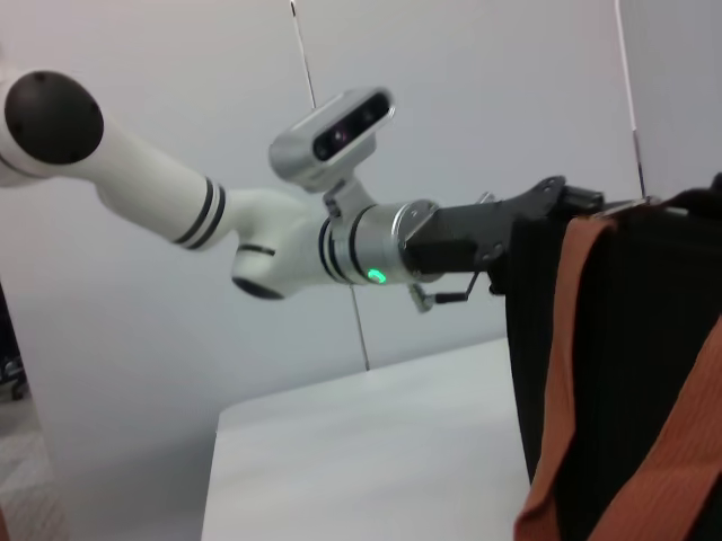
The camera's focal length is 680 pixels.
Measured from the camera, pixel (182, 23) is 30.3 in away.
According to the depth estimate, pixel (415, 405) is 27.7 in from the camera.
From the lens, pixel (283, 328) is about 33.0 in away.
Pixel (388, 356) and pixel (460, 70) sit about 14.4 in from each other.
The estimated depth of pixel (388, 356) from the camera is 34.1 in.
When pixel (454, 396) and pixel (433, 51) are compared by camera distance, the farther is pixel (433, 51).
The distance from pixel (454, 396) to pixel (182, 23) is 20.0 in.
